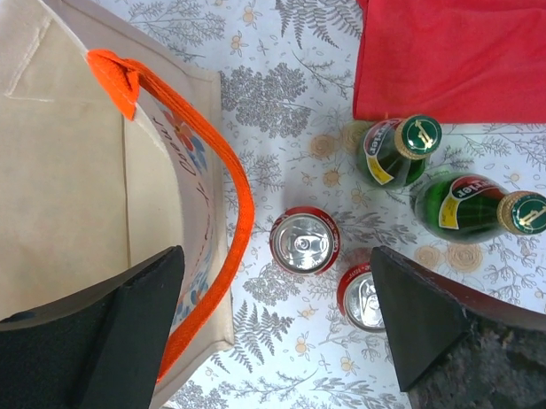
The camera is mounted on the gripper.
Is the red can at <304, 240> at a shallower depth than the spot at pixel <121, 390>?
[1] Yes [2] No
2
Report the depth value at the spot at pixel <343, 142>.
[1] 0.05m [2] 0.10m [3] 0.20m [4] 0.41m
4
Need depth of the spot at pixel <353, 114> from the camera.
[1] 0.26m [2] 0.11m [3] 0.41m [4] 0.17m
3
